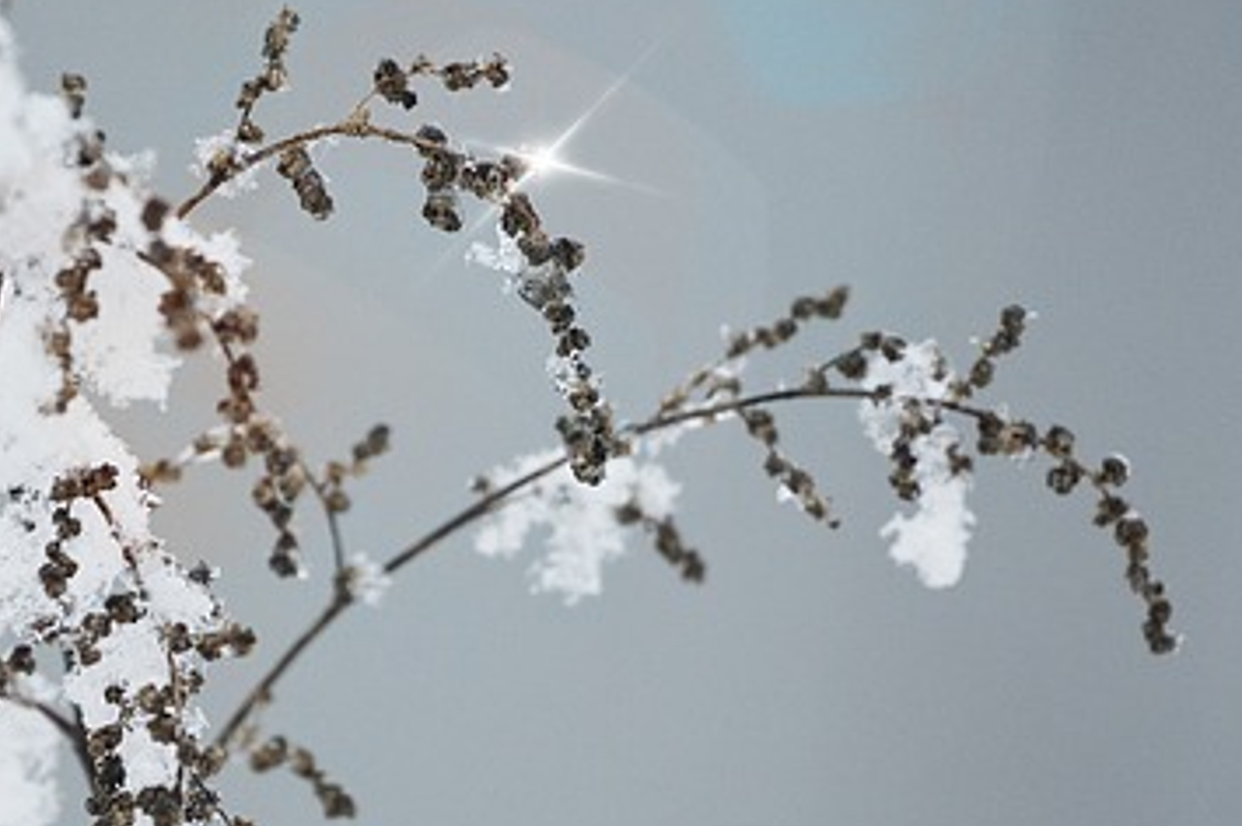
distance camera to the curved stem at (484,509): 0.199m
